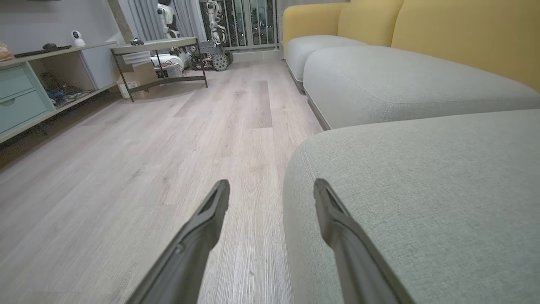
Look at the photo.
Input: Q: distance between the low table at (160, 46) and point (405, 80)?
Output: 196 centimetres
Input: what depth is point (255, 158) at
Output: 103 centimetres
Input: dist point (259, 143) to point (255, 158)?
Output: 15 centimetres
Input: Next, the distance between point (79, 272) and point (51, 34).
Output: 222 centimetres
